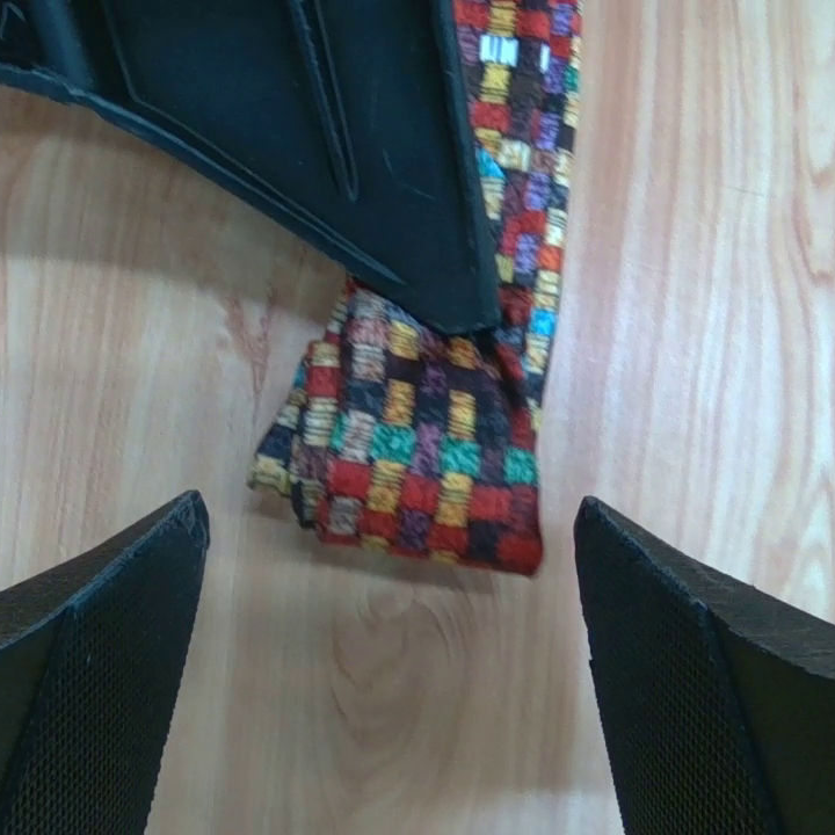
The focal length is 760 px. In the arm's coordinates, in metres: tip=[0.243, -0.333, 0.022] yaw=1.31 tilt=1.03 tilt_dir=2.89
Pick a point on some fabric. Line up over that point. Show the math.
Fabric: at (396, 456)
Spot straight below the gripper: (389, 520)
Offset right in the image ≈ 0.001 m
Offset up in the image ≈ 0.013 m
Image right, in the arm's axes = (cos(yaw), sin(yaw)) = (cos(1.31), sin(1.31)) = (0.258, 0.966)
Image up, in the arm's axes = (-sin(yaw), cos(yaw)) = (-0.966, 0.258)
Move = offset right × image right + offset up × image up = 0.001 × (0.258, 0.966) + 0.013 × (-0.966, 0.258) = (-0.012, 0.004) m
Target = tip + move = (0.243, -0.333) + (-0.012, 0.004) = (0.231, -0.329) m
Length of the move = √((-0.012)² + 0.004²) = 0.013 m
Lined up before moving (within 0.02 m)? 0.013 < 0.02, so yes
